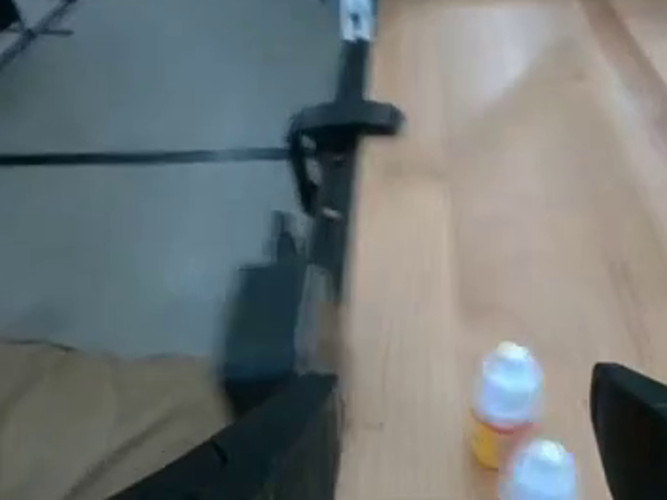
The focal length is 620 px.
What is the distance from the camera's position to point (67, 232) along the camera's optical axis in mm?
1647

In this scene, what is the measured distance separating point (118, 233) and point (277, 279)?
151.9 centimetres

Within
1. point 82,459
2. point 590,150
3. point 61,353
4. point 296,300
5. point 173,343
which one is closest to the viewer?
point 296,300

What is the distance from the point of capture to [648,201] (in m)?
0.28

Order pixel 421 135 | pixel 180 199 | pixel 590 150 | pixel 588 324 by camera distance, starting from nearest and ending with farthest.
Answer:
pixel 588 324
pixel 590 150
pixel 421 135
pixel 180 199

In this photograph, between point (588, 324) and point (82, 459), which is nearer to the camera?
point (588, 324)

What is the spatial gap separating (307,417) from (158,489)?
0.02 meters

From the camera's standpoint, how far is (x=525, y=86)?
372 millimetres

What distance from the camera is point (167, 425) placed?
48.0cm

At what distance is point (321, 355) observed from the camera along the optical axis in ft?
0.60

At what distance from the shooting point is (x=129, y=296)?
1436mm

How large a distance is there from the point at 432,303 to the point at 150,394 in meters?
0.32

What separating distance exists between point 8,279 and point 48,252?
0.11m

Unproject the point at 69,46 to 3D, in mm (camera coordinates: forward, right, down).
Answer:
(2594, -1022, -794)

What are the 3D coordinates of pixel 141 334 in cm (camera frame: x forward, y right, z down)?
(133.9, -39.6, 17.8)

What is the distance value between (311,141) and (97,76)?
87.25 inches

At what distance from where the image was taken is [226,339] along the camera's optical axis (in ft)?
0.56

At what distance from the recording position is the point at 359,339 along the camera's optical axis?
0.767ft

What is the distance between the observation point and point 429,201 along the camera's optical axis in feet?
0.96

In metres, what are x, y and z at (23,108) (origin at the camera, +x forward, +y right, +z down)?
(2.209, -1.018, -0.465)

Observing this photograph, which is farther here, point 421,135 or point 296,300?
point 421,135

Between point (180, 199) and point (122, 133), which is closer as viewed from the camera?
point (180, 199)

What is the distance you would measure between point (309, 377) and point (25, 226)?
1.77m
